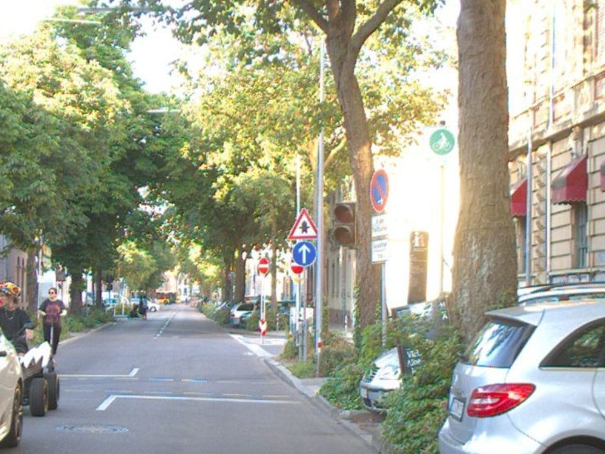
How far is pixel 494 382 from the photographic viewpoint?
892 cm

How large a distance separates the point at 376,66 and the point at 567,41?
696 cm

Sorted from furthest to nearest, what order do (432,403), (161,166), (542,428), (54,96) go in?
(161,166) → (54,96) → (432,403) → (542,428)

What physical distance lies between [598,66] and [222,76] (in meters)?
13.0

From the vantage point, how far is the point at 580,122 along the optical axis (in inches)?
1158

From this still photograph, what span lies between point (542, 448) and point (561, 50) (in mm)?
23934

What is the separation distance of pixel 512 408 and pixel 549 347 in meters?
0.47

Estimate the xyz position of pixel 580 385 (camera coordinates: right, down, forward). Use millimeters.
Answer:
(1823, 995, 8891)

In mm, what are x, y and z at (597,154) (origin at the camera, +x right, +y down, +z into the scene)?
(6225, -1451, 28847)

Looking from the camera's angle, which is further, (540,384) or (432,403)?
(432,403)

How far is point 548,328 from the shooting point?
9.08 m

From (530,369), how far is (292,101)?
83.5 ft

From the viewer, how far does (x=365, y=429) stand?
16.7 meters

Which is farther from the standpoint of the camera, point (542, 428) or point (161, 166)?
point (161, 166)

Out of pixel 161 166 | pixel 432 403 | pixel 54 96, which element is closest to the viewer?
pixel 432 403

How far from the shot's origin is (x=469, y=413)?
9.27 m

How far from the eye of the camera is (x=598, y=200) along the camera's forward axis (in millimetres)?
28742

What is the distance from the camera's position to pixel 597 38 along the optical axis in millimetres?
29249

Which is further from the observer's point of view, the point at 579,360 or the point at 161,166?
the point at 161,166

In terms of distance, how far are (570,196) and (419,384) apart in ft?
56.4

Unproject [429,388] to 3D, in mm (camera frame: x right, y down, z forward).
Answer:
(1188, 1448, 12624)

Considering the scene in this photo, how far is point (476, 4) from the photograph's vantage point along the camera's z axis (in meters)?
12.9

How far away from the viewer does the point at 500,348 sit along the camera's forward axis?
9.07 meters
